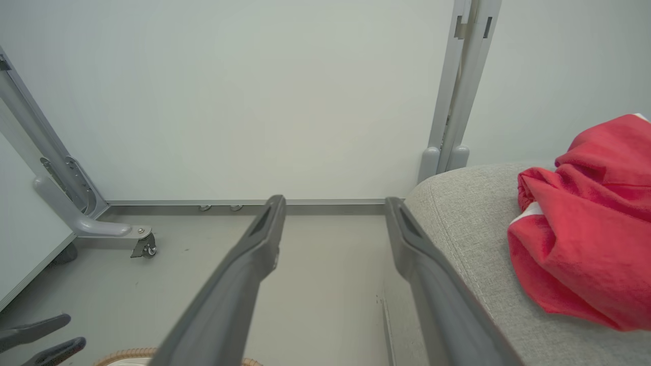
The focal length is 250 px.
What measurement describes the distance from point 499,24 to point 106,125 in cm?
88.6

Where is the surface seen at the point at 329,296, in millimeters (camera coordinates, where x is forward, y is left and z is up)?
(549, -11, -250)

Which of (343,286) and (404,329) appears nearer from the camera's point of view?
(404,329)

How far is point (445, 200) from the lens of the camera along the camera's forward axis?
0.296 m

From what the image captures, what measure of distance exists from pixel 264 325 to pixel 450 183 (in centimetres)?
44.7

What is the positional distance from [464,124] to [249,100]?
478mm

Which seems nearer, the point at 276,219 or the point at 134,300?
the point at 276,219

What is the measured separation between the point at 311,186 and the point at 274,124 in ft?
0.627

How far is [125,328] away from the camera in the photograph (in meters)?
0.514

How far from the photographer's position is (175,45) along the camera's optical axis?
0.488 metres

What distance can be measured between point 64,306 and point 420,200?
0.826 meters

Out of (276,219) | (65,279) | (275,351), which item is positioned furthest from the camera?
(65,279)

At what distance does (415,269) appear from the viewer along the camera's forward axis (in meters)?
0.077

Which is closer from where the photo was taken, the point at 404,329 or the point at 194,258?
the point at 404,329

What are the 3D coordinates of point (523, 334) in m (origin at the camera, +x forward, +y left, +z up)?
(0.169, -0.139, -0.107)

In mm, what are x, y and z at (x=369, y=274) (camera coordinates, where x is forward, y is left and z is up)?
(584, -105, -216)

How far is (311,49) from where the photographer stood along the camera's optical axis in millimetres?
483

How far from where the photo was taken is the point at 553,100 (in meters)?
0.509

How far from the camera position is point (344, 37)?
0.469 metres

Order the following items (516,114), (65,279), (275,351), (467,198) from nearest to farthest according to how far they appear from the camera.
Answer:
(467,198) < (275,351) < (516,114) < (65,279)

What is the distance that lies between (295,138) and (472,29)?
41.3 cm

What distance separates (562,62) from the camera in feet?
1.530

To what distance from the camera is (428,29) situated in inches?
17.87
